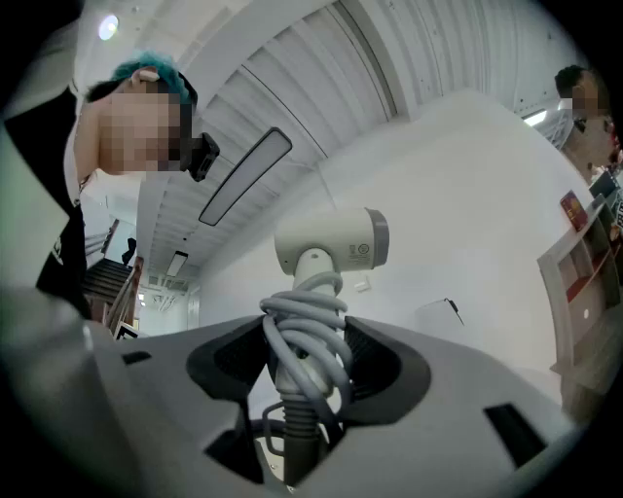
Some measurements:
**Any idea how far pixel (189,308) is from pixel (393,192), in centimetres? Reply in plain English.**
The Euclidean distance from pixel (189,308) to pixel (393,192) measures 438.0cm.

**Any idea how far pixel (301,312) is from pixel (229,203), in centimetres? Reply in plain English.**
The Euclidean distance from pixel (301,312) to pixel (229,203) measures 137.5cm.

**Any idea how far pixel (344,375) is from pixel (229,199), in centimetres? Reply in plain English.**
The Euclidean distance from pixel (344,375) to pixel (229,199) measures 138.1cm.

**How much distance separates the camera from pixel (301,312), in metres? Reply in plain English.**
Pixel (301,312) is at a depth of 0.079m.

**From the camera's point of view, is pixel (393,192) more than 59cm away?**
yep

